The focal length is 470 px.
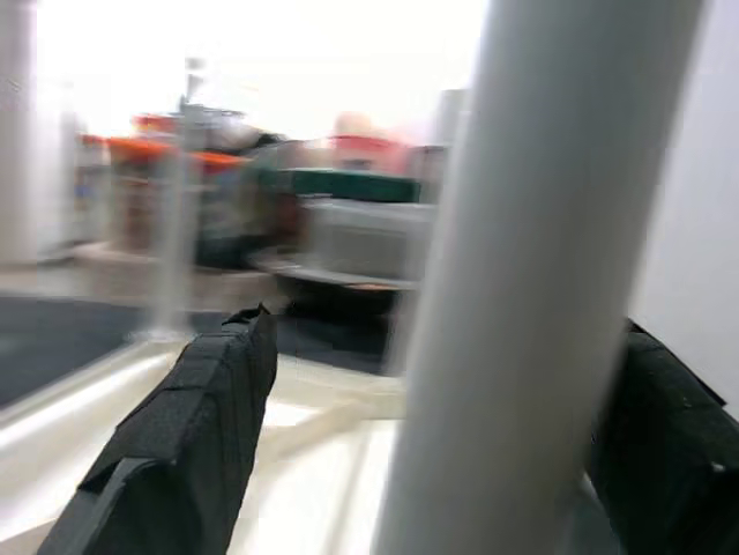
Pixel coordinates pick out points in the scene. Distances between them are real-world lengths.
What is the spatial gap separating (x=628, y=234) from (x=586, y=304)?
0.48 inches

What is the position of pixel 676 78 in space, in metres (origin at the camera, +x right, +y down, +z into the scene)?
(0.042, -0.027, 0.064)

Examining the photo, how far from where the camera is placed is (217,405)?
6.7cm

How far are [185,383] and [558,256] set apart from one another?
0.185ft

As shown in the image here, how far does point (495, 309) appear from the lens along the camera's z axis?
0.216 feet

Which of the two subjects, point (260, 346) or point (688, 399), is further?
point (260, 346)

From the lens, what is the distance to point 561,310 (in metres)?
0.065

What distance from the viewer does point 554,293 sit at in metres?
0.065

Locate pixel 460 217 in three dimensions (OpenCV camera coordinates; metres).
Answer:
(0.013, -0.008, 0.069)

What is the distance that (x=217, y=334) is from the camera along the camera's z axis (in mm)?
87

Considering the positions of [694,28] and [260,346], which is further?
[260,346]

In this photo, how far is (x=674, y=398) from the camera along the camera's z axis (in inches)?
2.60

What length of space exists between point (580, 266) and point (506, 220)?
0.040 ft

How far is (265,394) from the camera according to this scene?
92 mm

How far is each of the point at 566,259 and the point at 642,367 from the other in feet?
0.077

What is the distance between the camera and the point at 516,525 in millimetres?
70

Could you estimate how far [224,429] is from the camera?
0.069 metres

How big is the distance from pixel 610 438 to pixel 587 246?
3.3cm

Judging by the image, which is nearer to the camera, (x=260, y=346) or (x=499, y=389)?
(x=499, y=389)

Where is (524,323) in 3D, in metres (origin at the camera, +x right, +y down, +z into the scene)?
(0.021, 0.007, 0.065)
